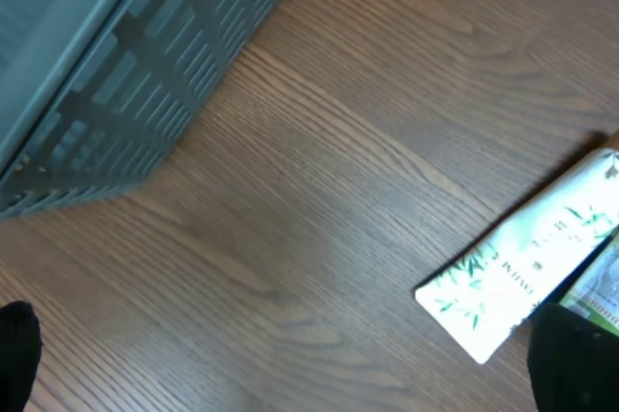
- Compute the lateral displacement of the grey basket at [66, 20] from the center of the fingertips. Round it.
- 6 cm to the left
- How far past the fingertips, in the pointing direction, is the grey basket? Round it.
- 7 cm
